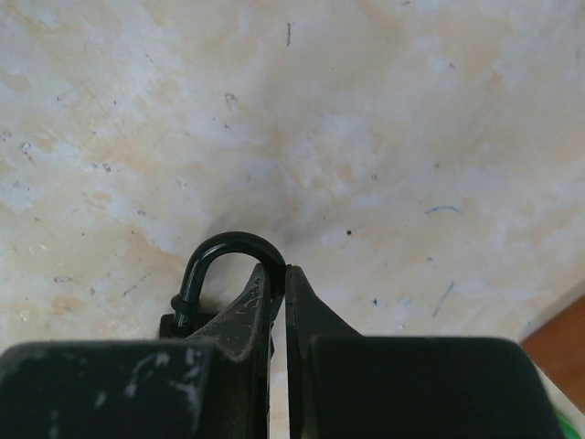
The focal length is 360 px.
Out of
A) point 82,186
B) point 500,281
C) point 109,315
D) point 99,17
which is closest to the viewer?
point 99,17

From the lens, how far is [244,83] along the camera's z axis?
132mm

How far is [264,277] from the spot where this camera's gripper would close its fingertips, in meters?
0.024

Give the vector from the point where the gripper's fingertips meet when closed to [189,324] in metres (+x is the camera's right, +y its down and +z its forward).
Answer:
(-0.041, 0.024, 0.005)

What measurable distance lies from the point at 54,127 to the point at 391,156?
132 millimetres

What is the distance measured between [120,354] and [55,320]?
0.167 meters

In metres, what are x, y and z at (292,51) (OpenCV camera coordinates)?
(0.000, -0.062, 0.129)

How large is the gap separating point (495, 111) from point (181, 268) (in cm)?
15.3

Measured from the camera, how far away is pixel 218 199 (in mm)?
151

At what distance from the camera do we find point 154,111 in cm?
13.2

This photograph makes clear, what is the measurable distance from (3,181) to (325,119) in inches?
4.97

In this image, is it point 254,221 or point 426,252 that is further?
point 426,252

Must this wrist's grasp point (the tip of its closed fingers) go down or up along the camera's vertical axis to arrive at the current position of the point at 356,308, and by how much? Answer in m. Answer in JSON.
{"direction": "down", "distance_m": 0.025}

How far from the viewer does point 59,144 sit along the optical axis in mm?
132

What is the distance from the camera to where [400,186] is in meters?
0.160

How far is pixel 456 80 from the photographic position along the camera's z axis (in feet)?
0.466

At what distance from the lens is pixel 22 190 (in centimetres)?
13.8

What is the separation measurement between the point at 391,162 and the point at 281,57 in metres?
0.063

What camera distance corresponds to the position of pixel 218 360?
0.034 m

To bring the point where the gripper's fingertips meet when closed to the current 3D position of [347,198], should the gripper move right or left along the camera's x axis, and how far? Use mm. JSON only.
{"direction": "right", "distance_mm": 28}

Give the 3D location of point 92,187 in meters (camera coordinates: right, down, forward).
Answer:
(-0.079, -0.014, 0.141)

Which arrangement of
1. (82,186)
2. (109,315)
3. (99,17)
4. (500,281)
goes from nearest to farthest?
1. (99,17)
2. (82,186)
3. (109,315)
4. (500,281)

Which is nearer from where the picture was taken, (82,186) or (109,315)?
(82,186)

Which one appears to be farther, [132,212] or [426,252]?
[426,252]

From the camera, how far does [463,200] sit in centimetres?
16.8

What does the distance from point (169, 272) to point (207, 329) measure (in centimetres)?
8.9

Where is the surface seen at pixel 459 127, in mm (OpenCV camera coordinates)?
(71, -40, 151)
